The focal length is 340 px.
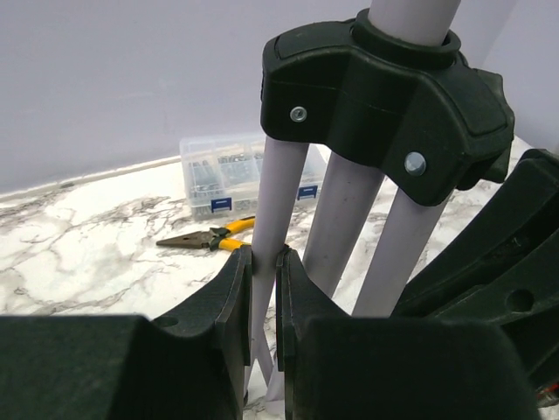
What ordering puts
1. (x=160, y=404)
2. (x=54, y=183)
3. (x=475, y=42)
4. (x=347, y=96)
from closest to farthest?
(x=160, y=404), (x=347, y=96), (x=54, y=183), (x=475, y=42)

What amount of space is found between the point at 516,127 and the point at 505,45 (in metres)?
0.165

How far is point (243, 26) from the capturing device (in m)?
0.462

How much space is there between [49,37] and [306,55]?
1.403ft

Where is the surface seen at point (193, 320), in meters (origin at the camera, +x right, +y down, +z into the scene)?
(-0.019, 0.023, 0.073)

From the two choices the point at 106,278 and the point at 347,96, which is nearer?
the point at 347,96

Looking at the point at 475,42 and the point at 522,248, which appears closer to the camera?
the point at 522,248

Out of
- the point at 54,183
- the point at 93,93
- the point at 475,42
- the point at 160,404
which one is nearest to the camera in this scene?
the point at 160,404

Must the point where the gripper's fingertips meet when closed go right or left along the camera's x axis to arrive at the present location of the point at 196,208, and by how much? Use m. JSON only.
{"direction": "left", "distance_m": 0.105}

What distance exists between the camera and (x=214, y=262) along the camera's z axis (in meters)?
0.421

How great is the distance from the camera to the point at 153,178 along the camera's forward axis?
0.510 m

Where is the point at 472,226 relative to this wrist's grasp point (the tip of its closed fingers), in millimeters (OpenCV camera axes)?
(91, -14, 2)

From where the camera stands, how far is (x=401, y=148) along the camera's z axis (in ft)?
0.291

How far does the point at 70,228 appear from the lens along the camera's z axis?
0.436 m

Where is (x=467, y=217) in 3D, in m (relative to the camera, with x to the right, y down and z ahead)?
(0.279, 0.005, 0.511)

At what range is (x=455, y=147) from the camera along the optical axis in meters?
0.075

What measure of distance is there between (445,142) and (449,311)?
0.305ft

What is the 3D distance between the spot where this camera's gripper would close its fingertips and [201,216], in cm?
32.5

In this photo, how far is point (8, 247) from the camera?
0.410 meters

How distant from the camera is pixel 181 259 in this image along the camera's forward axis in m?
0.420

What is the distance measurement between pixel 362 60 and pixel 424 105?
1.8cm

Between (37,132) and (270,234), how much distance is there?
0.459 metres

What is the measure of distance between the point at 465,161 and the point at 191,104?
0.492 meters

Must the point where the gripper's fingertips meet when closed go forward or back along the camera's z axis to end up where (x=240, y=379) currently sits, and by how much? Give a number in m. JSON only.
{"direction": "back", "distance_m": 0.054}

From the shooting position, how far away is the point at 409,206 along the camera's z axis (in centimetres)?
9.4

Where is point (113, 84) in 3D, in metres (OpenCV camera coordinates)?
(-0.221, -0.169, 0.442)

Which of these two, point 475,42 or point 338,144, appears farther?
point 475,42
